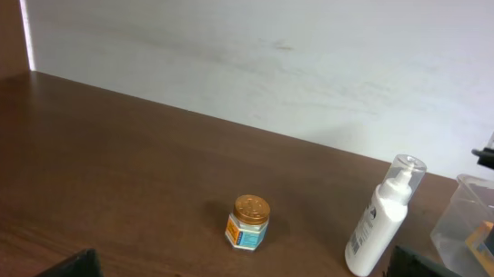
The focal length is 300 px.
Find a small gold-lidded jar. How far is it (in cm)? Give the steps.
Position in the image: (247, 222)
Opposite edges: (240, 248), (255, 196)
Span in pixels = √((255 − 240)² + (248 − 196)²) = 54 px
Physical span ≈ 5.8 cm
Distance = focal length × physical span / span in pixels = 300 × 5.8 / 54 = 32.2 cm
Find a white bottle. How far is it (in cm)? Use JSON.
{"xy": [385, 212], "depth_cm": 28.1}
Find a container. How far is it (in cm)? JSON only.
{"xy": [484, 252], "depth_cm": 30.3}
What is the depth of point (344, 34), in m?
0.525
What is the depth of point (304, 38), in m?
0.539
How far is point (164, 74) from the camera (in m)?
0.614
